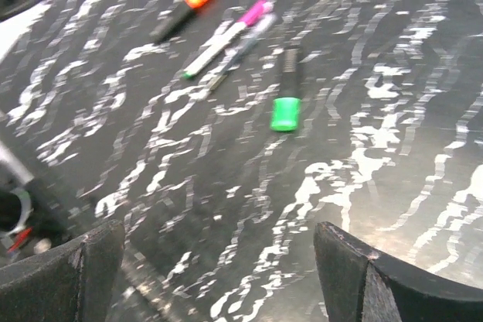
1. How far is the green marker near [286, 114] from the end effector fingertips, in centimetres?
The fingertips are 25.5 centimetres from the green marker near [286, 114].
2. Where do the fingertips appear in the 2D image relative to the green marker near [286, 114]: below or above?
In the 2D image, the fingertips are below the green marker near [286, 114].
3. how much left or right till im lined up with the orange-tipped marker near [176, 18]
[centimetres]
Estimate: 6.9 centimetres to the left.
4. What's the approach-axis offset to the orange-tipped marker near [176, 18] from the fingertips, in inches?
Roughly 15.6 inches.
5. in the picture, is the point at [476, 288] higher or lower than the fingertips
In the picture, the point at [476, 288] appears lower than the fingertips.
